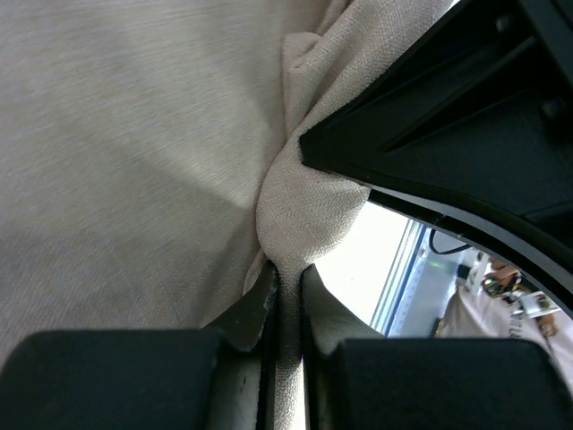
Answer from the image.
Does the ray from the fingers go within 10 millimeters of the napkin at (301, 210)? Nope.
